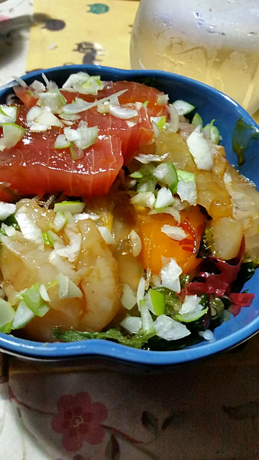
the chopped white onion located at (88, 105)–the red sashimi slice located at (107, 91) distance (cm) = 2.5
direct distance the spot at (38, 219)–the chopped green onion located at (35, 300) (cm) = 3.3
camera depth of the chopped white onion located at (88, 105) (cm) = 21.1
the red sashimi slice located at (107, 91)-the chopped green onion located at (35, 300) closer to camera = chopped green onion
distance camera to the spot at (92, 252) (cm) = 18.5
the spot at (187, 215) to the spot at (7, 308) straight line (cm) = 8.3
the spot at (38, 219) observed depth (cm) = 19.2
